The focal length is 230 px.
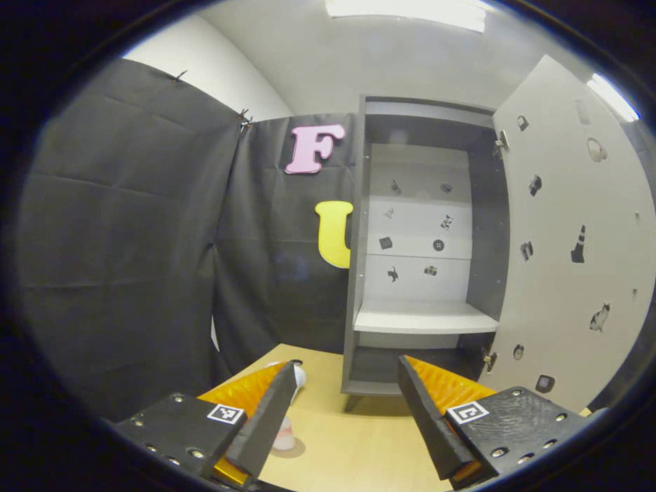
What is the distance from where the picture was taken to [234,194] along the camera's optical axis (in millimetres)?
1126

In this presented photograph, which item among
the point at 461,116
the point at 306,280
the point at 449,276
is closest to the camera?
the point at 461,116

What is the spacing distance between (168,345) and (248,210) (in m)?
0.870

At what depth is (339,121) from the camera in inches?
43.17

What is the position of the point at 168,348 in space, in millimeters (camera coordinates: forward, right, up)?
(730, -749, -520)

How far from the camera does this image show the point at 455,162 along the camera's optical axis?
720 millimetres

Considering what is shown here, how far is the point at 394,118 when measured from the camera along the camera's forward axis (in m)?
0.533

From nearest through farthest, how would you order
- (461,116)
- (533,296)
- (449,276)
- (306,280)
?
1. (533,296)
2. (461,116)
3. (449,276)
4. (306,280)

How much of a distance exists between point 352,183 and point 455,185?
479 mm

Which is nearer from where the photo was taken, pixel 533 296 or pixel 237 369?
pixel 533 296

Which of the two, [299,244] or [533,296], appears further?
[299,244]

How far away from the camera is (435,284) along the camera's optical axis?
728mm

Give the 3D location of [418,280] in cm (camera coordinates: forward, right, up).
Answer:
(74.5, 32.1, -14.1)

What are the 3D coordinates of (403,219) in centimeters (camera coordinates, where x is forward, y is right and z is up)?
(76.7, 26.9, 11.2)

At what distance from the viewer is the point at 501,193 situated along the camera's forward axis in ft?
1.473

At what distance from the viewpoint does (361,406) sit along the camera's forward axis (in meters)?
0.520

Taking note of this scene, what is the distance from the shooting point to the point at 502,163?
1.375 feet

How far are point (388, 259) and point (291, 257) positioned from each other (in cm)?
46.6

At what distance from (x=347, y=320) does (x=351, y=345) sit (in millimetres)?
71

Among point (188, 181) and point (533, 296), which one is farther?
point (188, 181)

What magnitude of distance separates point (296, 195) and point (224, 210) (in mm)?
425

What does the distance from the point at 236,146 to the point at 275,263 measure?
87.5cm

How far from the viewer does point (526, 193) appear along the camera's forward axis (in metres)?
0.318
